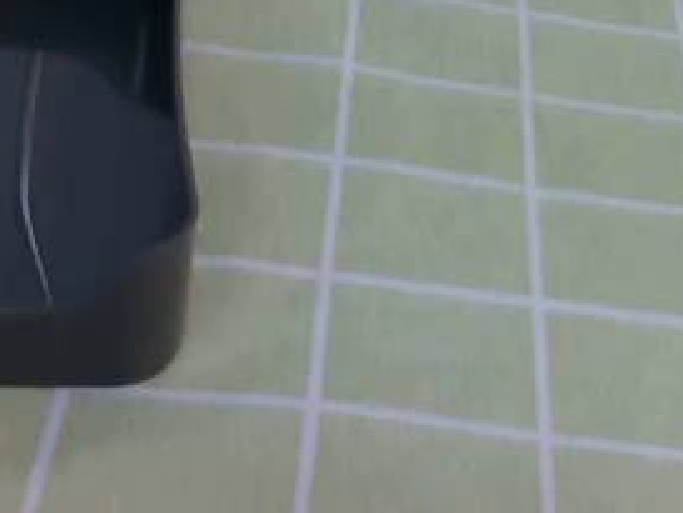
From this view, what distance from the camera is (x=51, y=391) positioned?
30.1 cm

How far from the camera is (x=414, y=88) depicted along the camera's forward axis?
38.5 centimetres

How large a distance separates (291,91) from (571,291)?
3.49 inches

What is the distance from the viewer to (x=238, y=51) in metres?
0.385

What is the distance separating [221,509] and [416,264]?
0.259 feet

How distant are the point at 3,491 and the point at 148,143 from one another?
102 mm

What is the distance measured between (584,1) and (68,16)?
143mm

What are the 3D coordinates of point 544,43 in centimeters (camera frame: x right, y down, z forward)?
(5.5, -5.8, 40.9)

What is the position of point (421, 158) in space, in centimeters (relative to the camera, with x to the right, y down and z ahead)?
(1.9, -2.4, 36.5)

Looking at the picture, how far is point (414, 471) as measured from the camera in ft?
0.981

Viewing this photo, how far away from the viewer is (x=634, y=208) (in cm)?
36.4

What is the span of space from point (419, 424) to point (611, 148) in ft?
0.357

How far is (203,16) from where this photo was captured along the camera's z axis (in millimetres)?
393

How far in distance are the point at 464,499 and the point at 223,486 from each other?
4.6cm

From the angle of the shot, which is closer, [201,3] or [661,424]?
[661,424]

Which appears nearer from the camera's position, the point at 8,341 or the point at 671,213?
the point at 8,341

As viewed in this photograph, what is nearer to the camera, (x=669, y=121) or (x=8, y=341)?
(x=8, y=341)

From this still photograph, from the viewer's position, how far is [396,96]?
15.03 inches

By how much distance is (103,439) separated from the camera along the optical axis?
0.965 feet

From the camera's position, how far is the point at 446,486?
0.975 feet

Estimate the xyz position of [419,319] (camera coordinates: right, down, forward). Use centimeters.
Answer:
(1.7, 1.4, 32.7)
